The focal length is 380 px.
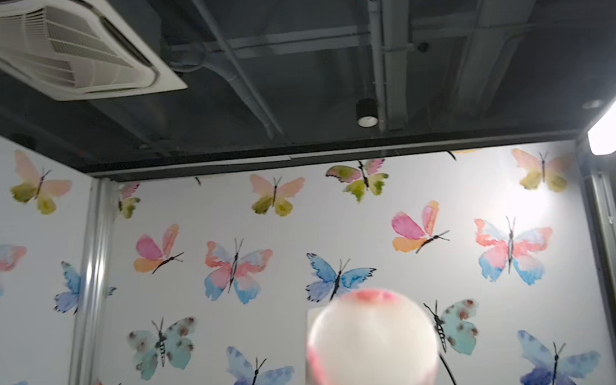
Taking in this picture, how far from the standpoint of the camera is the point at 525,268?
0.658 m

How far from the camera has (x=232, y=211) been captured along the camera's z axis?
811mm

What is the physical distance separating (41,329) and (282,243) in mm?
441

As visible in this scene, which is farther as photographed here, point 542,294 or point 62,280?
point 62,280

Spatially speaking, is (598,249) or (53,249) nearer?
(598,249)

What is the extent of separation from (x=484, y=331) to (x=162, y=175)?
0.719 meters

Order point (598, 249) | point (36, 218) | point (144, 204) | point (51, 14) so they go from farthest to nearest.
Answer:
1. point (51, 14)
2. point (144, 204)
3. point (36, 218)
4. point (598, 249)

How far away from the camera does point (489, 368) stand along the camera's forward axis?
2.067ft

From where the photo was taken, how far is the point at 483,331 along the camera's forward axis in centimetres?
64.8

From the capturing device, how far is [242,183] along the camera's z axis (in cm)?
82.3

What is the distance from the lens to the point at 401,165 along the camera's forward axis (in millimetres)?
760

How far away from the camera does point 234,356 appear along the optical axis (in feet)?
2.412

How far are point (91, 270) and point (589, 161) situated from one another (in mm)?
996

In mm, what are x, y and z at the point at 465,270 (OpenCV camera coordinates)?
(302, 139, 680)

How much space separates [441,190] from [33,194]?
29.43 inches

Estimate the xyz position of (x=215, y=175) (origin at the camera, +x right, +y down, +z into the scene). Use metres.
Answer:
(-0.189, -0.032, 0.841)

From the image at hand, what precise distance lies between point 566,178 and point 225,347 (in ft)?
2.411

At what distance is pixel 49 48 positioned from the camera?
2.041 metres

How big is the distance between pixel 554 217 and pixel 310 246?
47.9 cm

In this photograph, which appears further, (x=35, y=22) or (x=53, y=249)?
(x=35, y=22)

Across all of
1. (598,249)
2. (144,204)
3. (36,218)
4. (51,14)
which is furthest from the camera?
(51,14)

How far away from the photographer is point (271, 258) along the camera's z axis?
76.7 centimetres

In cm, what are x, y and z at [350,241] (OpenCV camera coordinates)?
(8.8, 9.3, 74.2)
